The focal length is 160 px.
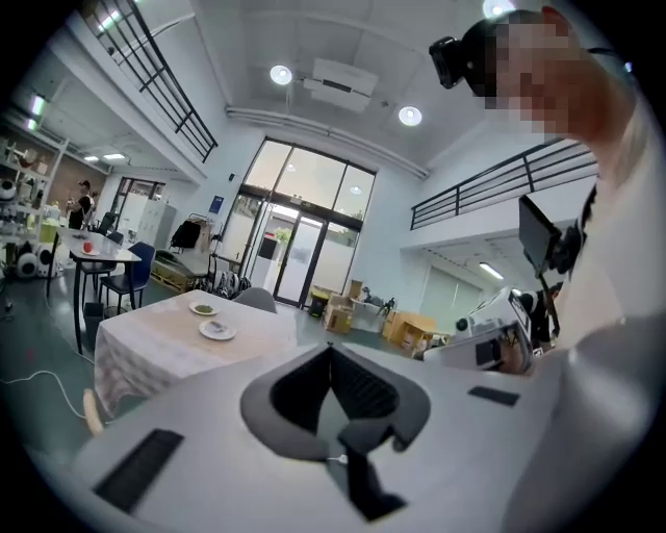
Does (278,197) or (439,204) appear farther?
(278,197)

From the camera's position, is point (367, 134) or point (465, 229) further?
point (367, 134)

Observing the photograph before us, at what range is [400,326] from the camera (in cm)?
362.0

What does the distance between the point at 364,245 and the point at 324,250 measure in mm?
1037

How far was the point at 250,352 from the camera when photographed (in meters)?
0.493

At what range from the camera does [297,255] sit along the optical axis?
3.889 meters

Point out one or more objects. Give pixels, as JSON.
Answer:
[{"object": "table", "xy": [146, 350]}]

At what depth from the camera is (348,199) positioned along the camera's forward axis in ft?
13.239

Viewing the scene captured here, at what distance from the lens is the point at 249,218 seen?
3.667 m

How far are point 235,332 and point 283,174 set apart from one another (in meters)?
4.328

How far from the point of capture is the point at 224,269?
2680mm

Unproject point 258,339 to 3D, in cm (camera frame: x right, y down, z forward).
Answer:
(-30.6, 31.2, 59.6)

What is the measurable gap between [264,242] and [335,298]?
229.5 centimetres

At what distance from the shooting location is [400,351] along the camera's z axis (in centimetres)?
288.2

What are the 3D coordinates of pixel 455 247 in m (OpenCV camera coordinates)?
(2.825, -0.435, 3.010)

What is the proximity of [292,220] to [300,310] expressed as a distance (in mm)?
2310

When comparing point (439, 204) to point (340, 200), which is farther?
point (340, 200)

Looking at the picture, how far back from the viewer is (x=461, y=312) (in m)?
4.206
